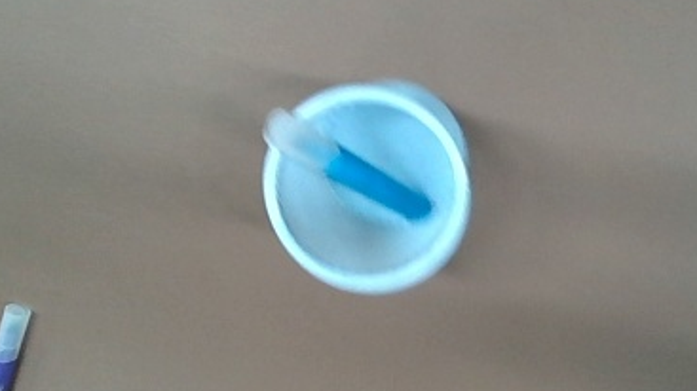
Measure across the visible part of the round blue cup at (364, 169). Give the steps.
Actual size ≈ 9.3 cm
Endpoints: (360, 83), (372, 292)
Apparent size = sqrt((372 - 360)^2 + (292 - 83)^2) = 209 px
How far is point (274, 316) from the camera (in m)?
0.44
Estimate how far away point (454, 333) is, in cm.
42.7
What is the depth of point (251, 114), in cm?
41.4
